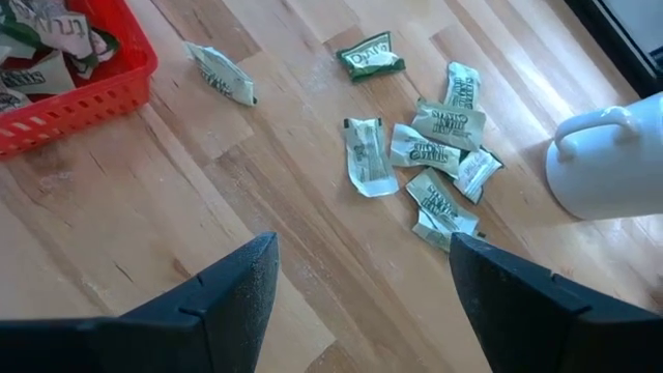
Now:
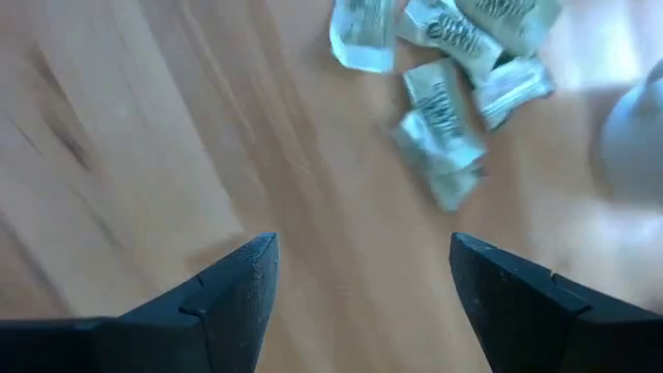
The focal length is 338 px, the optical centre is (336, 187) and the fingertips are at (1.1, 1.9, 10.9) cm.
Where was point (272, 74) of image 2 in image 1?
[323, 217]
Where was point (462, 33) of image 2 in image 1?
[432, 150]
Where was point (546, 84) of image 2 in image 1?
[496, 162]
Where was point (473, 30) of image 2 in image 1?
[438, 146]
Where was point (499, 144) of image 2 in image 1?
[485, 211]
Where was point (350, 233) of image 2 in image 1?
[411, 313]
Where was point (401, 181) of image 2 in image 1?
[431, 261]
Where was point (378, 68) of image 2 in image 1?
[390, 191]
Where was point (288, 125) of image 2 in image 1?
[343, 248]
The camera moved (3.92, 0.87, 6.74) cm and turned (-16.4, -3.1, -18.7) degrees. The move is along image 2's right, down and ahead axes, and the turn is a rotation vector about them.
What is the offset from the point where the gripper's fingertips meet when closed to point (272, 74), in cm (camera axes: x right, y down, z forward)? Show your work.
Same point in image 1: (323, 217)
Lens distortion: small
Without the rotation = (323, 217) rotated by (16.4, 3.1, 18.7) degrees = (348, 118)
Disparity in x = 348 - 272 = 76 px
Pixels from centre = 348 - 336 = 12 px
Depth = (focal length * move right - pixels from centre * move ahead) / disparity = (338 * 3.92 - 12 * 6.74) / 76 = (1324.96 - 80.88) / 76 = 1244.08 / 76 = 16.4 cm
Right of the camera = (x - centre x) * depth / focal length = (272 - 336) * 16.4 / 338 = -3.1 cm
Down from the camera = (y - centre y) * depth / focal length = (74 - 187) * 16.4 / 338 = -5.5 cm
Offset = (right, down, depth) - fingertips = (-3.1, -5.5, 16.4) - (1.1, 1.9, 10.9) = (-4.2, -7.4, 5.5) cm
Would the fingertips close on that exact spot? no
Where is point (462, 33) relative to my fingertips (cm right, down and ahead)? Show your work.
Same point in image 1: (432, 150)
Lens distortion: small
Without the rotation = (432, 150) rotated by (16.4, 3.1, 18.7) degrees = (482, 86)
Disparity in y = 86 - 33 = 53 px
Pixels from centre = 86 - 187 = -101 px
Depth = (focal length * move down - pixels from centre * move ahead) / disparity = (338 * 0.87 - (-101) * 6.74) / 53 = (294.06 - (-680.74)) / 53 = 974.8 / 53 = 18.4 cm
Right of the camera = (x - centre x) * depth / focal length = (462 - 336) * 18.4 / 338 = 6.9 cm
Down from the camera = (y - centre y) * depth / focal length = (33 - 187) * 18.4 / 338 = -8.4 cm
Offset = (right, down, depth) - fingertips = (6.9, -8.4, 18.4) - (1.1, 1.9, 10.9) = (5.8, -10.3, 7.5) cm
Would the fingertips close on that exact spot? no
